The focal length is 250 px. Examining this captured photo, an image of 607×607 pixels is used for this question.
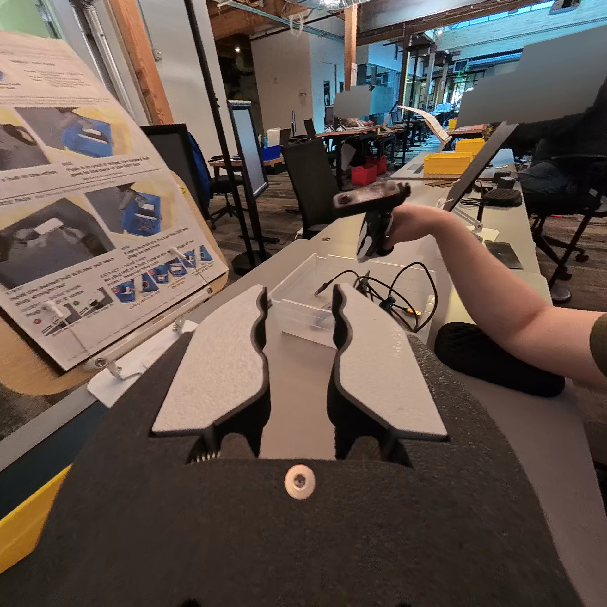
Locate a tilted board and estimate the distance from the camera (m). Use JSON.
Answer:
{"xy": [92, 213], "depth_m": 0.352}

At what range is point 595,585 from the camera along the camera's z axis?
239 millimetres

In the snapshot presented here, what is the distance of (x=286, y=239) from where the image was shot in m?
2.862

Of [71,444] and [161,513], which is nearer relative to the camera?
[161,513]

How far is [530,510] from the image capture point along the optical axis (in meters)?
0.049

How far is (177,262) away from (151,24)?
5647 mm

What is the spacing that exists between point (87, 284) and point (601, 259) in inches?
120.81

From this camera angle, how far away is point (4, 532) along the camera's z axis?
0.233 m

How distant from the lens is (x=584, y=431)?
0.350 metres

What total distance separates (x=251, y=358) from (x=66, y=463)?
0.484 meters

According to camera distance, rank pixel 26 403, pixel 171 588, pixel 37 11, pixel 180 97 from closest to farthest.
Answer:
pixel 171 588
pixel 26 403
pixel 37 11
pixel 180 97

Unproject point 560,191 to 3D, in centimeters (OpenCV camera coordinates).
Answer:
(158.3, -69.0, 156.7)

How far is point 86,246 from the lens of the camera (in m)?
0.344

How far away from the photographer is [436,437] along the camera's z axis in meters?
0.062

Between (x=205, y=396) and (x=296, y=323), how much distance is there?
1.495 ft

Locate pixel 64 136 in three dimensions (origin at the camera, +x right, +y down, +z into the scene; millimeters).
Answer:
(-324, -226, 345)

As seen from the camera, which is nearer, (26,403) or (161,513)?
(161,513)

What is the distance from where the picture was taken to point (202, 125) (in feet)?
15.753

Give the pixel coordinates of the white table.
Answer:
(512, 436)
